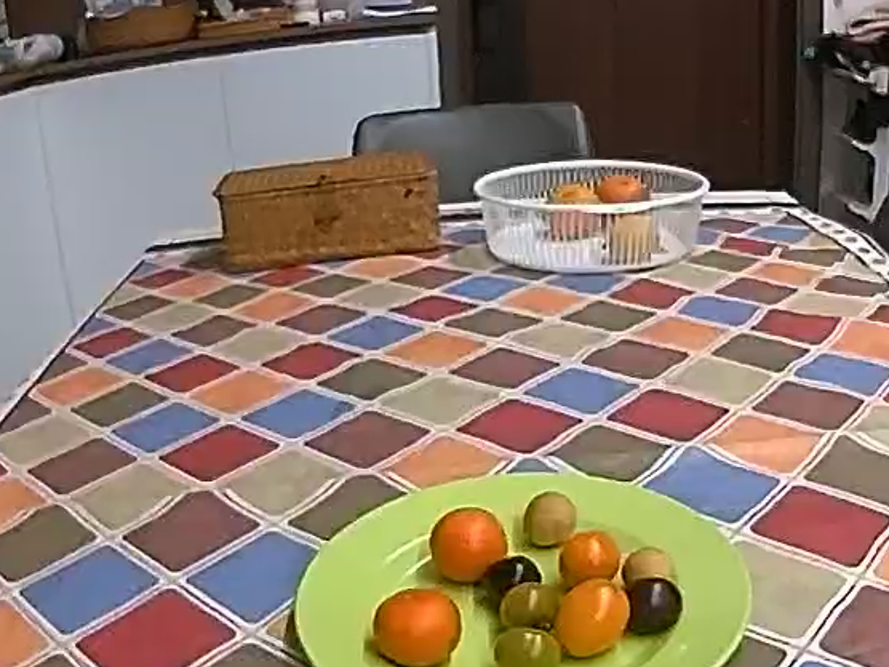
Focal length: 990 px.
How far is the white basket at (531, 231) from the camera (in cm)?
106.7
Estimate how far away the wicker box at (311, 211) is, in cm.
114.7
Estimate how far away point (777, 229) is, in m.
1.176
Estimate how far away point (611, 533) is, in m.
0.536
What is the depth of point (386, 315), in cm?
92.1
